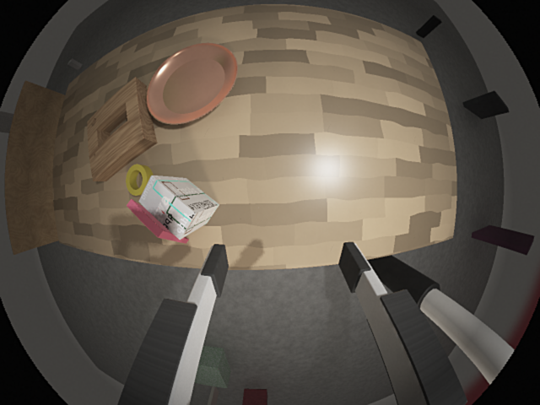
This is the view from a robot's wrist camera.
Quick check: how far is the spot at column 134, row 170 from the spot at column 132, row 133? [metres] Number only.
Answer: 0.061
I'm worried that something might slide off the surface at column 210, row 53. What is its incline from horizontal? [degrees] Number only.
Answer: 31
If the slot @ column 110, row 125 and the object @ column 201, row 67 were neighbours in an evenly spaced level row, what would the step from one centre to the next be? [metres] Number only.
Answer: 0.160
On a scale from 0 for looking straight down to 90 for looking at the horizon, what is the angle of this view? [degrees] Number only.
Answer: 5
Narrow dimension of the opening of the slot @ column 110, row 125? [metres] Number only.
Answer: 0.041
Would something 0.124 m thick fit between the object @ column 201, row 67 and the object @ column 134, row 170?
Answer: Nope.
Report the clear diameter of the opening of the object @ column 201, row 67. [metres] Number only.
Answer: 0.162
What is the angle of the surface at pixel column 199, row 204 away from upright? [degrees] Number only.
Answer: 0
